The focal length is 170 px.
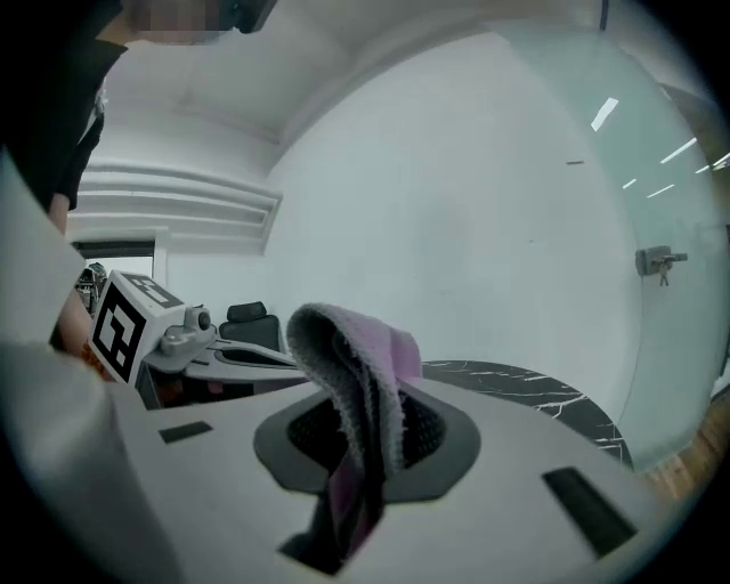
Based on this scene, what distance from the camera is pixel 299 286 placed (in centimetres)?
125.2

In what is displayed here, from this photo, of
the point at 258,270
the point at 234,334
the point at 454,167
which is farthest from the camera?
the point at 258,270

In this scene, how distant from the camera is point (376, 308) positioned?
862 mm

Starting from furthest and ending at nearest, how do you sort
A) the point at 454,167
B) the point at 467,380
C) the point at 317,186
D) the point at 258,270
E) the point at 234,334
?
1. the point at 258,270
2. the point at 234,334
3. the point at 317,186
4. the point at 454,167
5. the point at 467,380

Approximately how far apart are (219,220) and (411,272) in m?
1.725

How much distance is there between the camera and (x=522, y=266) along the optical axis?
0.492m

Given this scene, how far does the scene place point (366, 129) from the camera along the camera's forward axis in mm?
821

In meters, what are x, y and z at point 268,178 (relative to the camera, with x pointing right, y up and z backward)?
(-1.109, 1.246, -1.564)

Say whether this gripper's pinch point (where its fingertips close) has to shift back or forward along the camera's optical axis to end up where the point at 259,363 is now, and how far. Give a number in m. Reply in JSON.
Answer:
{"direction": "forward", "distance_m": 0.042}

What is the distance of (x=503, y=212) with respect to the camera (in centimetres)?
51.6

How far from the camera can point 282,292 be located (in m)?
1.408

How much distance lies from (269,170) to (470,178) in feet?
6.720

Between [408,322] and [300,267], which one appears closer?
[408,322]

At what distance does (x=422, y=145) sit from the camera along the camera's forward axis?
0.661 m

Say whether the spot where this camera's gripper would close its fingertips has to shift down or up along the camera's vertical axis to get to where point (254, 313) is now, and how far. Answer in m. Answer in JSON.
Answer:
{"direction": "down", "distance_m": 0.151}

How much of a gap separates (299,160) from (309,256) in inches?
35.40

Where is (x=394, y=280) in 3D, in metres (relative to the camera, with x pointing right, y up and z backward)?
(0.121, 0.048, -0.801)

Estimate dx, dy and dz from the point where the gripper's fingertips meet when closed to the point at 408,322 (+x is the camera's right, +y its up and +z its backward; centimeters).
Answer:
(19.2, -9.2, -65.7)

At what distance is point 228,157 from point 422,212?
2.031m

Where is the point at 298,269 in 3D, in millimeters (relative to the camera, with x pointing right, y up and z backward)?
(-531, 156, -1249)

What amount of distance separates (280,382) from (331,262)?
3.170 feet

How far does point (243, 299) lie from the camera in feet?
4.610

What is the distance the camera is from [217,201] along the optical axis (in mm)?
1069

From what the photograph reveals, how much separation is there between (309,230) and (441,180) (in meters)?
0.893

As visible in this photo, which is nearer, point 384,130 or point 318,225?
point 384,130

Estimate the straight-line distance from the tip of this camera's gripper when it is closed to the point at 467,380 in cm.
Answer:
54.3

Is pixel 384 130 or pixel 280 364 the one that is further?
pixel 384 130
